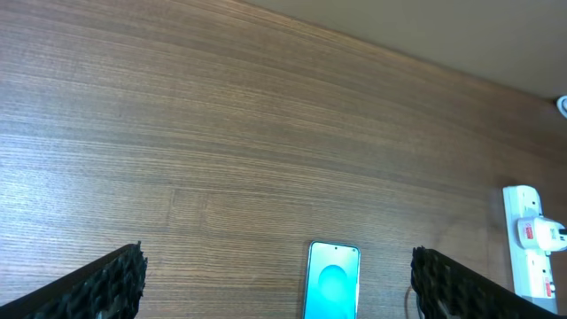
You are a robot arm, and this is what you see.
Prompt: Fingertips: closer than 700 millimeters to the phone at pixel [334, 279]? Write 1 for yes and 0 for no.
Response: 1

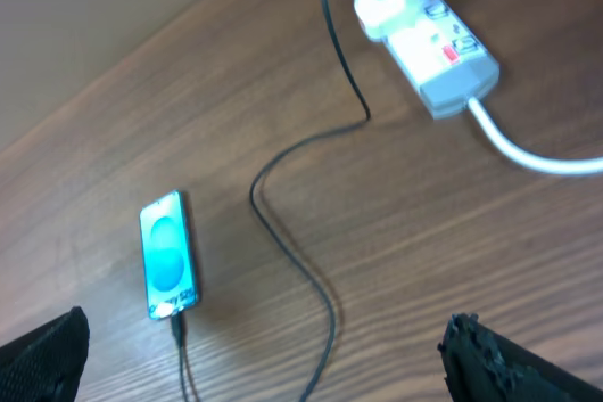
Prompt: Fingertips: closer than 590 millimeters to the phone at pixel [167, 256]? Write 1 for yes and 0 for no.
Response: 1

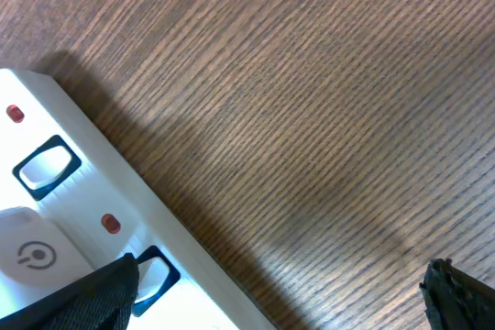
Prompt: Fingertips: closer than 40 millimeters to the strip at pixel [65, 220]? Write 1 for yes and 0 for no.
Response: 0

